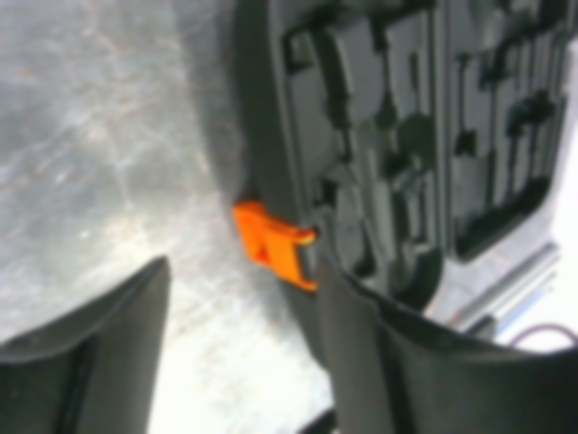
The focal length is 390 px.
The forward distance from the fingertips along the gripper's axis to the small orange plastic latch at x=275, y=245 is 3.3cm.
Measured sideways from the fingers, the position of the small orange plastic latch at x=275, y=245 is 1.6cm to the right.
